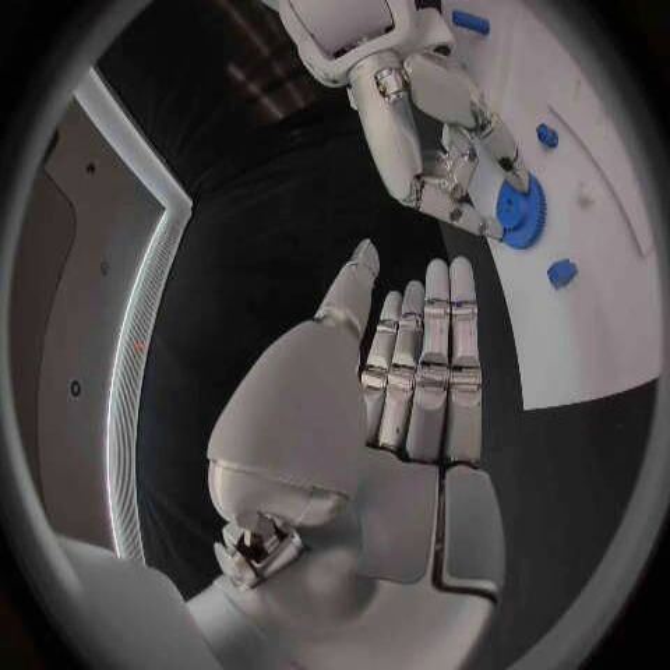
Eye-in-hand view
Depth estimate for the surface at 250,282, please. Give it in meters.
0.838 meters
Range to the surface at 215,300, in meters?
0.841 meters
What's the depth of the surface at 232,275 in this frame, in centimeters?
87.6 centimeters
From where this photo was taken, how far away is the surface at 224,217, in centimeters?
107.8 centimeters
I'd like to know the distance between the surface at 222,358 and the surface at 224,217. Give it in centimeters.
87.0 centimeters
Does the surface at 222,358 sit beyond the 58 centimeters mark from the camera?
yes
